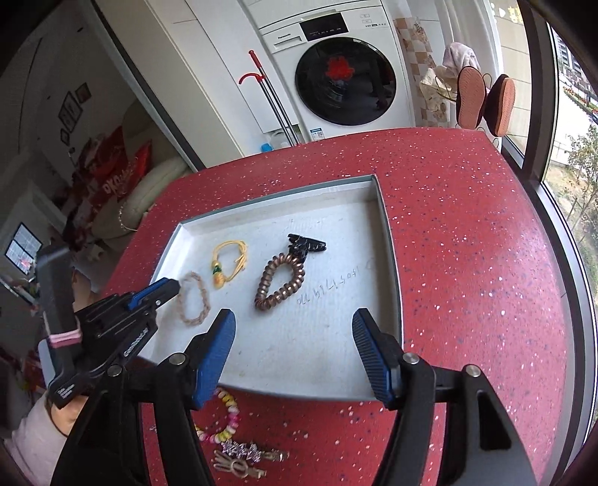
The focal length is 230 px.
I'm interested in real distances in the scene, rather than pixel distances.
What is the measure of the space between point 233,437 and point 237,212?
0.863ft

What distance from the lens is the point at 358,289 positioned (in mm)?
194

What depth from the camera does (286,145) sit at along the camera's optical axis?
127.2cm

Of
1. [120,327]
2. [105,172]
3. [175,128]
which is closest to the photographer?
[120,327]

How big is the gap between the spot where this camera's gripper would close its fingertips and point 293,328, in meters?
0.072

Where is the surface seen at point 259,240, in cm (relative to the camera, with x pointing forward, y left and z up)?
(27.9, 4.1, 1.8)

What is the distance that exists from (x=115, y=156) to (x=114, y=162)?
0.106 m

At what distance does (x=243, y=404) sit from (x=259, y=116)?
1.364 meters

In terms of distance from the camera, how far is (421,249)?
0.194 meters

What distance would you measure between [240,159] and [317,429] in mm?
495

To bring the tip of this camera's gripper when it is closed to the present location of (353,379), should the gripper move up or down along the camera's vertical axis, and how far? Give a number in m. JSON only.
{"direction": "down", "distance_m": 0.058}

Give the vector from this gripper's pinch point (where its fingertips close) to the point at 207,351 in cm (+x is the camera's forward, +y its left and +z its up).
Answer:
(-4.7, 3.5, -0.2)

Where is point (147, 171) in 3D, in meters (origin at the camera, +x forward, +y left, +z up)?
(1.257, 0.983, 0.565)

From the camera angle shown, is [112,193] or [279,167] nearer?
[279,167]

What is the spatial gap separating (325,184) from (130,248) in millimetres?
486

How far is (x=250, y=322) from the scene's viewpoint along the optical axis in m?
0.216

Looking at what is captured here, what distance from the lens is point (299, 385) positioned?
0.164 m

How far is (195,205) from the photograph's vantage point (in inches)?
16.73

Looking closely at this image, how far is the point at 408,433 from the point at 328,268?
0.179 meters

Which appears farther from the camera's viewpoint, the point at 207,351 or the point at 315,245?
the point at 315,245

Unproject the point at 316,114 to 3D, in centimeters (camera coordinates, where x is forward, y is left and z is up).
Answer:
(106.0, -12.6, 74.8)

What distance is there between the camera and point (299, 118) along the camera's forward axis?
1.109m

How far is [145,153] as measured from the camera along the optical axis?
1.233 metres

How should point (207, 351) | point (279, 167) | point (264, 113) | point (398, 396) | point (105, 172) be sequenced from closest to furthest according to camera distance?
point (398, 396) < point (207, 351) < point (279, 167) < point (264, 113) < point (105, 172)

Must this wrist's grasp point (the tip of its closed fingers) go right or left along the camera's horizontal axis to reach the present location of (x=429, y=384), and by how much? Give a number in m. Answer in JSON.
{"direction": "right", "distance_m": 0.045}

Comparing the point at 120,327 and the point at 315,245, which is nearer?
the point at 120,327

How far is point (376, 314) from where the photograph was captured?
0.572 ft
